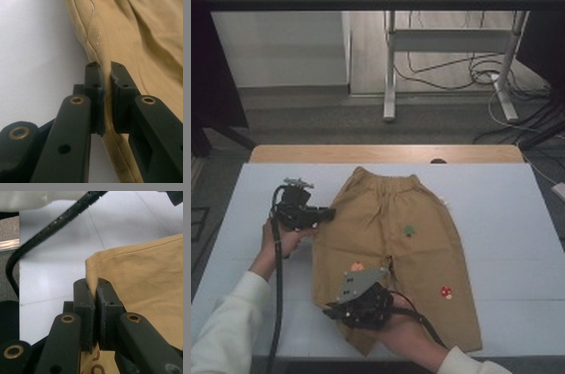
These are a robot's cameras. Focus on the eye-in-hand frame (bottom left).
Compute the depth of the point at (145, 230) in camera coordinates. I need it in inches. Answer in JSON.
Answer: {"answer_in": 9.4}
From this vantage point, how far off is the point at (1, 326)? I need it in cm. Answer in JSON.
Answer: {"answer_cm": 23.2}
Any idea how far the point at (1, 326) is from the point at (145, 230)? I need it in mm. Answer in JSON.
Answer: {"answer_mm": 249}
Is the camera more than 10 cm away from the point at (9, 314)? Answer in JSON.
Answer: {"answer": true}
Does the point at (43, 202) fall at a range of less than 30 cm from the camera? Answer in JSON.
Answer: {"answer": true}
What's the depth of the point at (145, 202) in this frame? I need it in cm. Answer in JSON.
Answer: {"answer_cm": 27.5}
